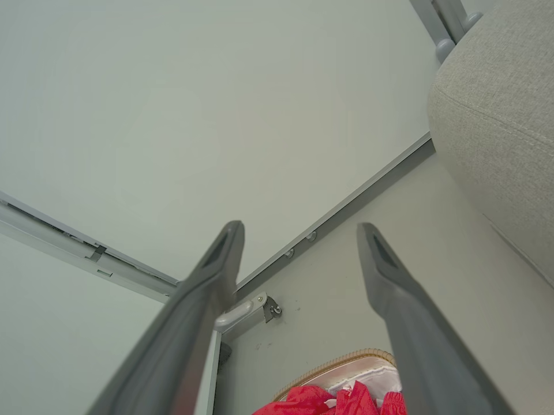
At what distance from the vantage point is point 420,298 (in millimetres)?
72

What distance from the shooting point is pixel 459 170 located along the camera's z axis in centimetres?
34.1

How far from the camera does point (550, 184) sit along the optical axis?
0.198 m

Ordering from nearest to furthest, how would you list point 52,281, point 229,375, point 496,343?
point 496,343
point 52,281
point 229,375

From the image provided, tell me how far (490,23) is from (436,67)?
1.063 feet

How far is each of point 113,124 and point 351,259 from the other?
64.6cm

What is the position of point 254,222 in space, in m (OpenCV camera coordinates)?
(-0.061, 0.042, 0.803)

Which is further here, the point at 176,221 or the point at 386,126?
the point at 176,221

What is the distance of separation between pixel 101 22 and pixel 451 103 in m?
0.587

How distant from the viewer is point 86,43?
0.518m

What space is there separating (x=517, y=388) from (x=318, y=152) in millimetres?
554

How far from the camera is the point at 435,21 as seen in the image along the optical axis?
53.1 centimetres

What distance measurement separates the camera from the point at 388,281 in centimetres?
7.8

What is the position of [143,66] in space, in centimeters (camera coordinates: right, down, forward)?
(-25.9, -27.6, 55.6)

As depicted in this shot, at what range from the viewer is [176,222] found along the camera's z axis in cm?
79.0

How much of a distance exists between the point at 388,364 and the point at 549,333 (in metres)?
0.231

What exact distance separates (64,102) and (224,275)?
0.684m

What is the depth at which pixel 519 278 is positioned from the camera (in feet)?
1.408

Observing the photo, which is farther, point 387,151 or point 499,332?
point 387,151

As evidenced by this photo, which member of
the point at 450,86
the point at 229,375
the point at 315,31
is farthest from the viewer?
the point at 229,375

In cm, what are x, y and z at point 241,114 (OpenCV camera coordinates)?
(-7.7, -20.5, 62.7)

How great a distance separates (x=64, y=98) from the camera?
572 mm
